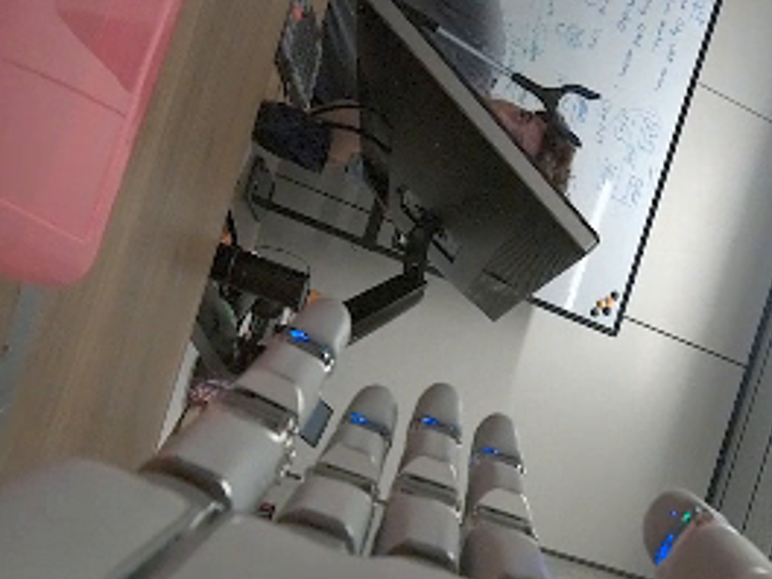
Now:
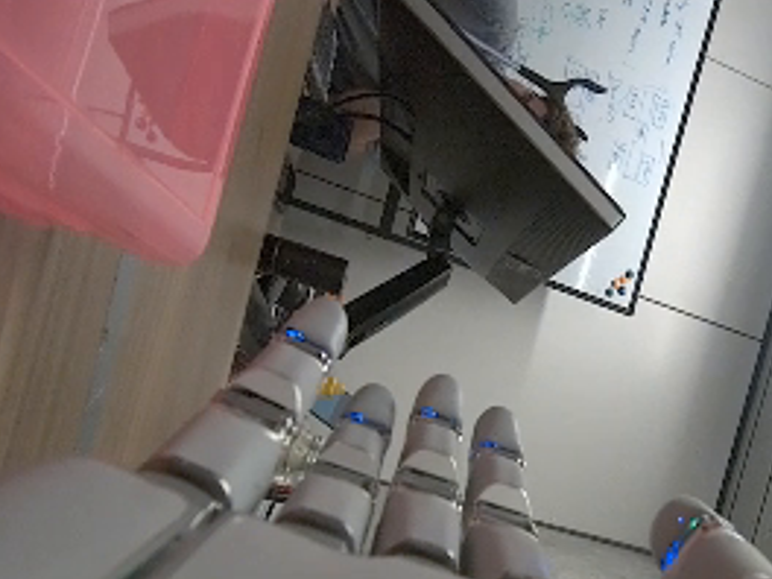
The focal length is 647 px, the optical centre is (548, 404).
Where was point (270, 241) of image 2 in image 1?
[225, 250]
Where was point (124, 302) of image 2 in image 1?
[32, 315]
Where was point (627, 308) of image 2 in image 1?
[611, 329]
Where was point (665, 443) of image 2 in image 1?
[646, 465]
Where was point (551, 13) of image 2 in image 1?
[544, 33]
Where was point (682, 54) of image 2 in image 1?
[674, 78]
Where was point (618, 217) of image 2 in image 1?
[592, 240]
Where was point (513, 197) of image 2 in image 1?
[489, 214]
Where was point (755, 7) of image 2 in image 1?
[747, 36]
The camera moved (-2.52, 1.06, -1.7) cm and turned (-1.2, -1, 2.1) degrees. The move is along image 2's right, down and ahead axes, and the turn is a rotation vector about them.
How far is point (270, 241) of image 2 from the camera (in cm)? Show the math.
In image 1: (225, 250)
Lens distortion: small, but non-square pixels can throw off triangulation
Depth by eye ~ 62.0 cm
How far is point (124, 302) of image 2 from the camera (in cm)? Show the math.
In image 1: (32, 315)
Lens distortion: small, but non-square pixels can throw off triangulation
Depth by eye ~ 32.1 cm
